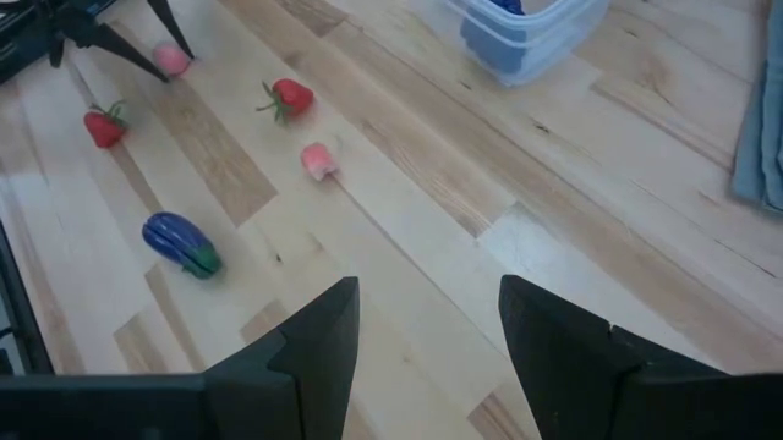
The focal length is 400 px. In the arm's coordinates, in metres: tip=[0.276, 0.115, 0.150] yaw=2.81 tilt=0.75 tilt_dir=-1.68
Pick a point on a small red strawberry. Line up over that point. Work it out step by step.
Small red strawberry: at (104, 124)
Going straight down, the gripper lands at: (459, 341)
Offset right in the image ≈ -0.331 m
Offset up in the image ≈ 0.206 m
Image right, in the arm's axes = (cos(yaw), sin(yaw)) = (cos(2.81), sin(2.81)) = (-0.946, 0.326)
Image up, in the arm's axes = (-sin(yaw), cos(yaw)) = (-0.326, -0.946)
Move = offset right · image right + offset up · image up = -0.331 · (-0.946, 0.326) + 0.206 · (-0.326, -0.946) = (0.246, -0.303) m
Target = tip + move = (0.276, 0.115) + (0.246, -0.303) = (0.522, -0.188) m
Distance to move = √(0.246² + (-0.303)²) = 0.390 m
Lined up before the move (within 0.02 m)? 0.390 ≥ 0.02, so no
